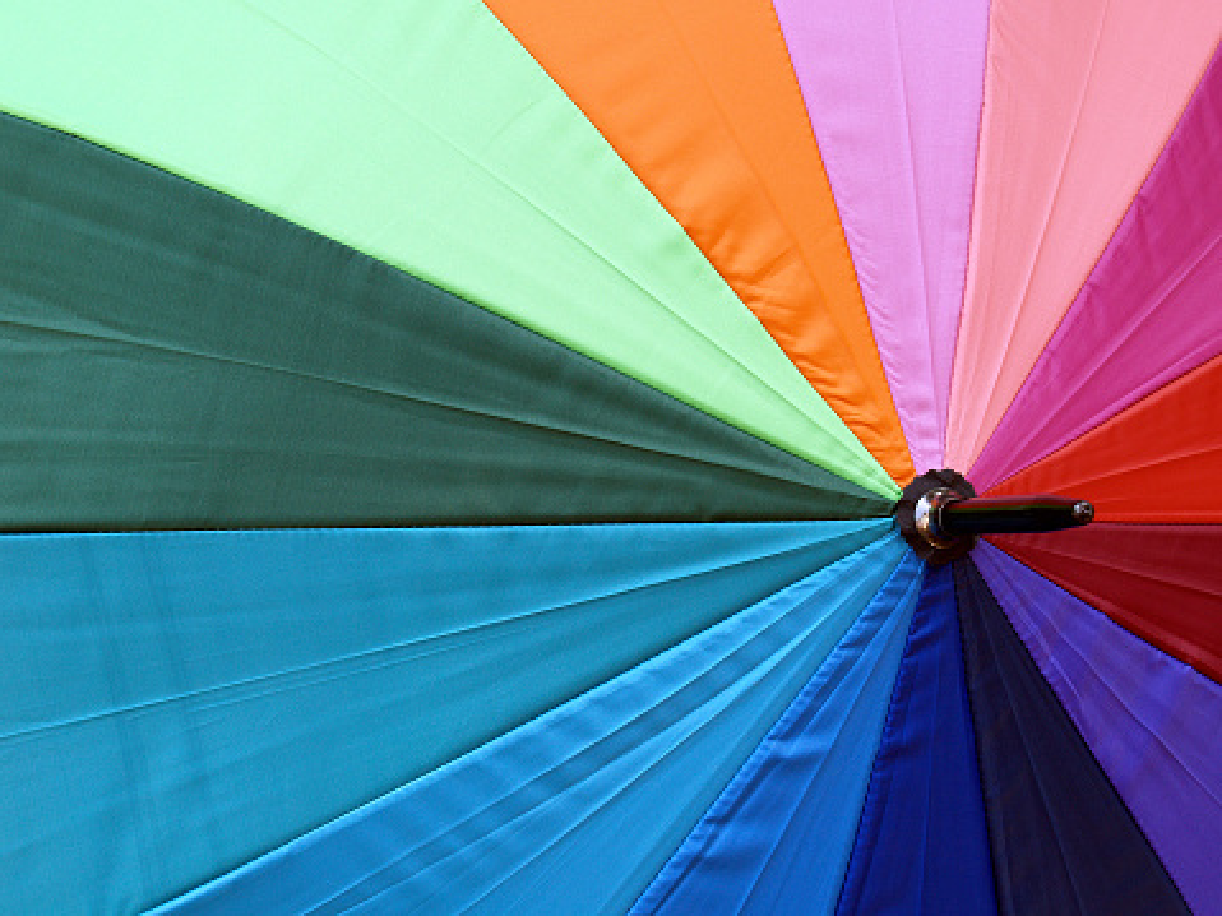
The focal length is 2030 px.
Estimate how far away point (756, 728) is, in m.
0.623
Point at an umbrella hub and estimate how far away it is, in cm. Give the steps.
Position in the image: (973, 516)
Edges: (896, 516), (1093, 511)
Apparent size = √((1093 − 896)² + (516 − 511)²) = 197 px
Actual size ≈ 6.1 cm
Depth = focal length × actual size / apparent size = 2030 × 6.1 / 197 = 62.9 cm
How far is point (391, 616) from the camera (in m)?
0.575
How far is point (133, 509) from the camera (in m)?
0.556
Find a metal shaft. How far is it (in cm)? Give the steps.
Position in the image: (1011, 514)
Edges: (937, 519), (1093, 511)
Apparent size = √((1093 − 937)² + (519 − 511)²) = 156 px
Actual size ≈ 4.7 cm
Depth = focal length × actual size / apparent size = 2030 × 4.7 / 156 = 61.2 cm
